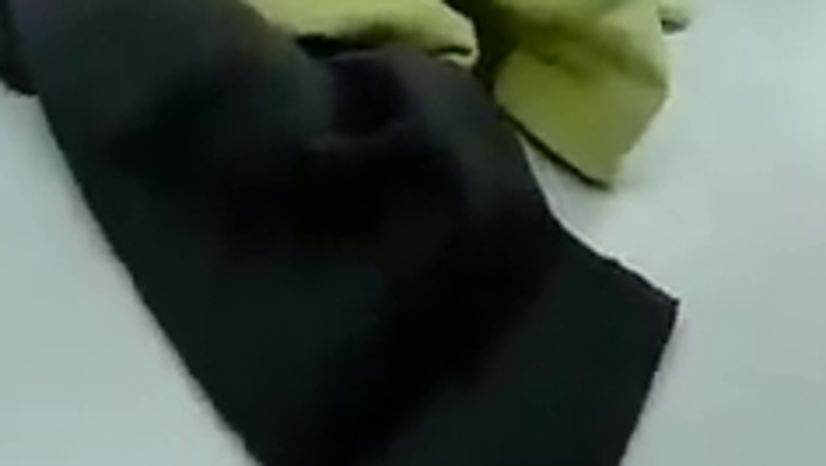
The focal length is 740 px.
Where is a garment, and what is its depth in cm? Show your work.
Location: (323, 211)
Edge pixels: (153, 310), (437, 60)
Span in the image = √((437 − 153)² + (310 − 60)²) = 378 px
Physical span ≈ 7.9 cm
Distance = focal length × physical span / span in the image = 740 × 7.9 / 378 = 15.5 cm
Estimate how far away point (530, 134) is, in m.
0.207
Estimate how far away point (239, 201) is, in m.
0.146
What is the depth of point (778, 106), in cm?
25.9
